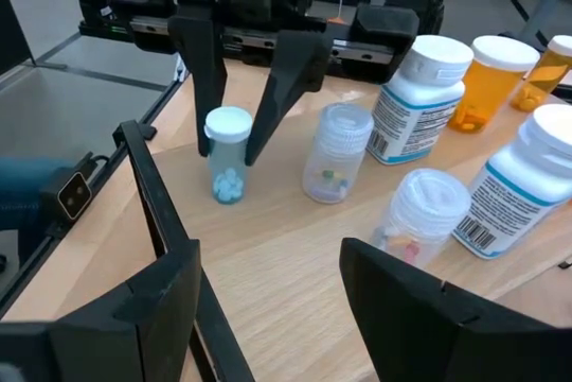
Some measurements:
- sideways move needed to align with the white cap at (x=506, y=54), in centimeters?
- 18.7 centimeters right
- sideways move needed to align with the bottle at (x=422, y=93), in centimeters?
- 10.8 centimeters right
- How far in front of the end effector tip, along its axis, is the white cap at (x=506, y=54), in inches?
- about 6.8 inches
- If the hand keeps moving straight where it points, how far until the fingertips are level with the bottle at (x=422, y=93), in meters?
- about 0.129 meters
